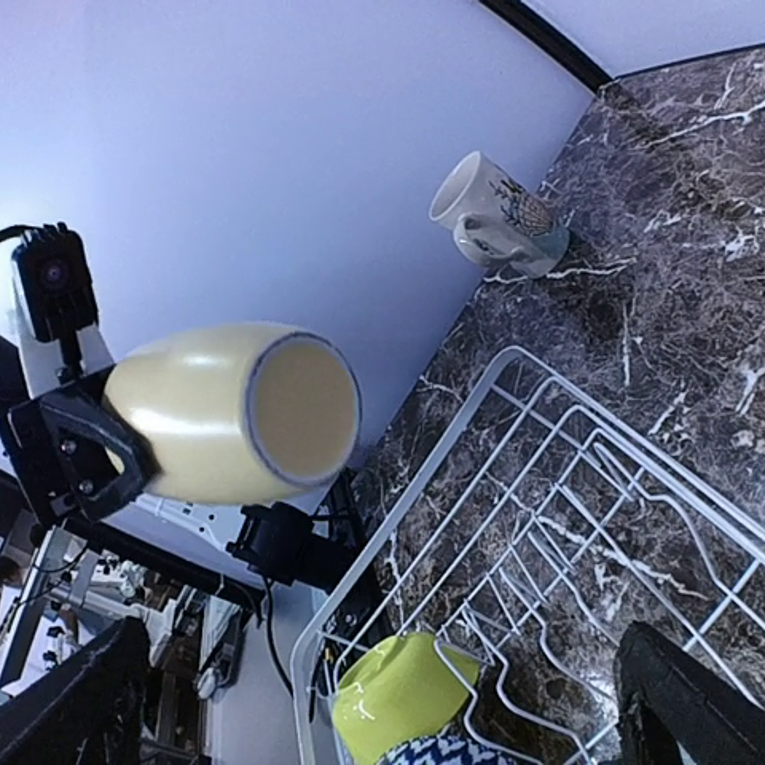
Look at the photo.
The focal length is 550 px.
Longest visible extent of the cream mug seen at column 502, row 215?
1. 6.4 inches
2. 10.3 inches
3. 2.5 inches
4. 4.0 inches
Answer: 1
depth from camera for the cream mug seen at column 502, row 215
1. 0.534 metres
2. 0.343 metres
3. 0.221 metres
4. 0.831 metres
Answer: 1
